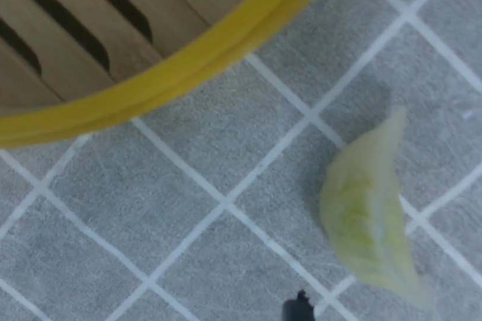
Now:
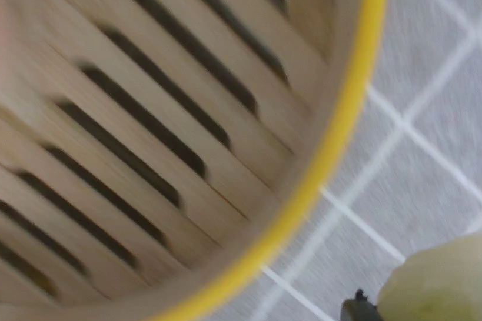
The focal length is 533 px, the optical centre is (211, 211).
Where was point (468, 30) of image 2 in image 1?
out of view
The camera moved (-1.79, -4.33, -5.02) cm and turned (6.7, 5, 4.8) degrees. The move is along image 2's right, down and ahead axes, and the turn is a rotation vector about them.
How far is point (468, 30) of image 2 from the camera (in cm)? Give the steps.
Match in image 1: out of view, so can't triangulate
Estimated depth ~ 18.9 cm
